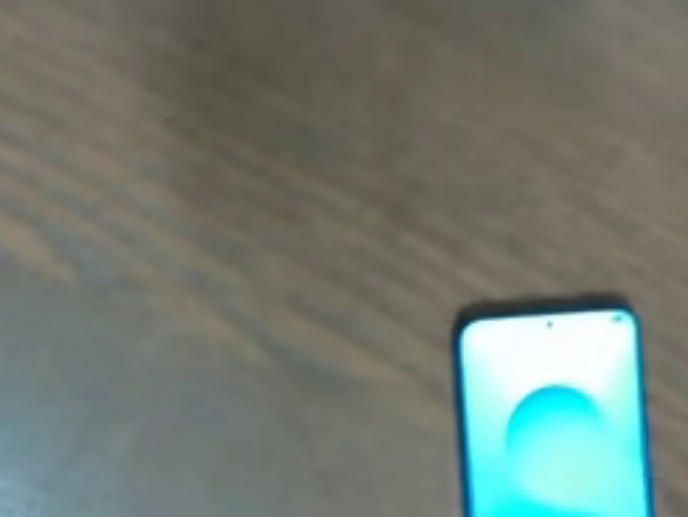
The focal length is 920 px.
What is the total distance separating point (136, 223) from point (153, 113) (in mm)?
40

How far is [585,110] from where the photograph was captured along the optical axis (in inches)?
14.45

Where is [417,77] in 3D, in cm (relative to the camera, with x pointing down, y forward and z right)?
(-6.9, 35.1, 2.8)

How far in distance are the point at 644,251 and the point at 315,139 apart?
141 mm

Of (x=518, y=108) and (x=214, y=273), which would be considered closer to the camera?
(x=214, y=273)

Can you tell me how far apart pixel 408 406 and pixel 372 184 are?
3.31 inches

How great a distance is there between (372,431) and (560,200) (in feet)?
0.384

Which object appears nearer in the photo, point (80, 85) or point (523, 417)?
point (80, 85)

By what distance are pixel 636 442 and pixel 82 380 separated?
0.209m

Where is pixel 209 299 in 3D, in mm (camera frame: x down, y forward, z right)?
(15, 326, -48)

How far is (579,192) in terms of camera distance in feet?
1.195

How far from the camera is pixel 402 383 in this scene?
34.1 cm

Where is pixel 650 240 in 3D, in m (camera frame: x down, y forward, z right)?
(-0.007, 0.370, 0.124)

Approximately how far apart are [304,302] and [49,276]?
9.0cm

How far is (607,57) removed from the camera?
0.371 meters

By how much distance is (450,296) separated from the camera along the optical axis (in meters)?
0.348

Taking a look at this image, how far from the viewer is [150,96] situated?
1.070ft

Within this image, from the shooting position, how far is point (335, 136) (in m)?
0.342

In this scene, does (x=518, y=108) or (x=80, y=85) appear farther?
(x=518, y=108)

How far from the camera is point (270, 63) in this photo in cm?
33.8

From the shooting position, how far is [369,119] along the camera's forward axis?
13.60 inches
